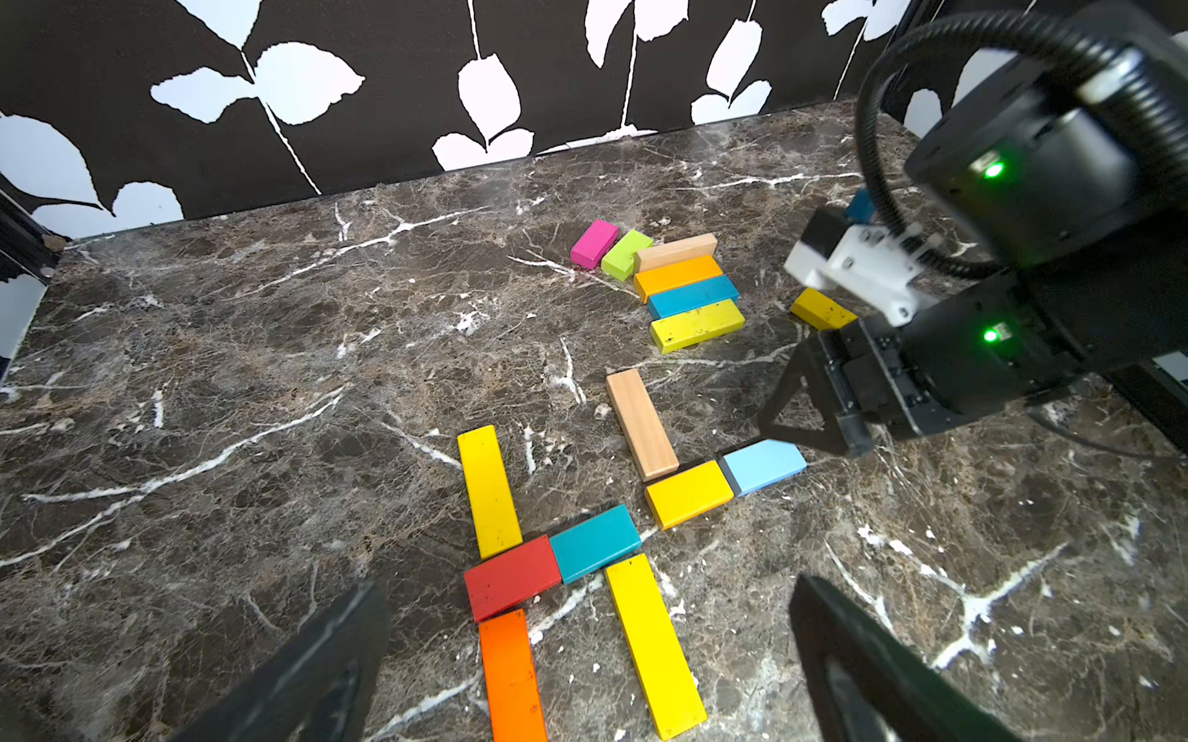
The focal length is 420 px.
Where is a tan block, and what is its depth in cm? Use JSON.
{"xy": [640, 420], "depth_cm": 34.3}
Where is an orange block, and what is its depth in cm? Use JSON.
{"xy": [512, 675], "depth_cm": 24.9}
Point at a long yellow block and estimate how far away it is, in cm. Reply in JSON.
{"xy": [487, 490], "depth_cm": 30.9}
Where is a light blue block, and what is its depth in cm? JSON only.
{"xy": [765, 465], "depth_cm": 32.4}
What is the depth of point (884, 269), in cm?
24.2
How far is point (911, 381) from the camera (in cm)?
21.8
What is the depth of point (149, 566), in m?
0.287
